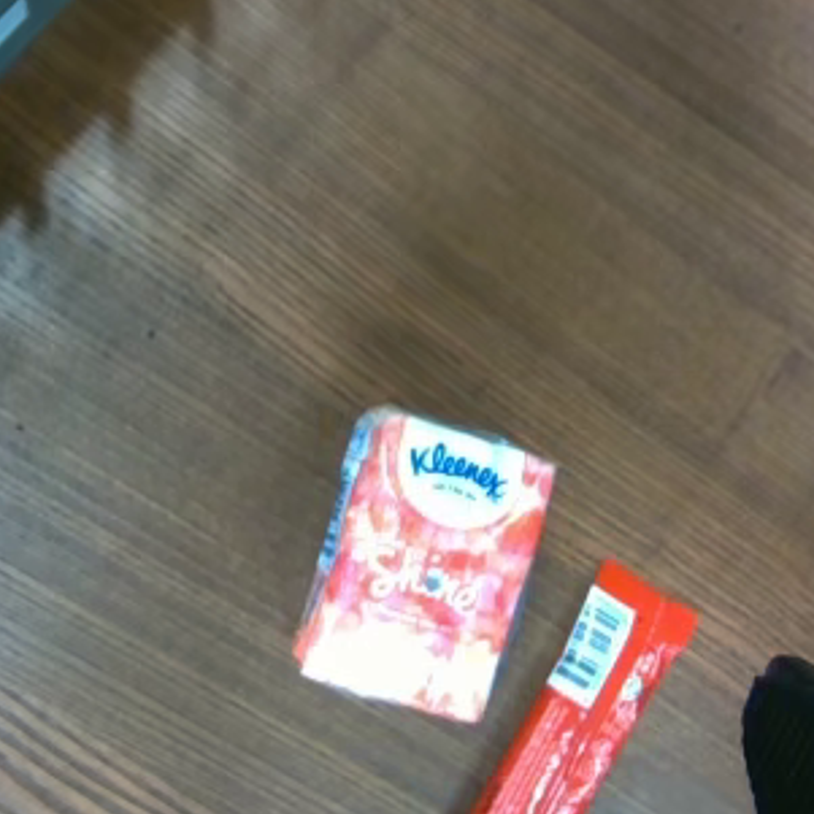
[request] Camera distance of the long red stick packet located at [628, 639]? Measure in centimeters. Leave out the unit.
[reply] 27.0
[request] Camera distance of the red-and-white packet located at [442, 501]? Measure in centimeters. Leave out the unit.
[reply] 23.6
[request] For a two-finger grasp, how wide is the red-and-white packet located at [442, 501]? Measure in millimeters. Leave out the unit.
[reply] 54
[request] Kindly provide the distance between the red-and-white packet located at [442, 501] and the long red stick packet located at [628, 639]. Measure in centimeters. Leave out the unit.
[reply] 8.5
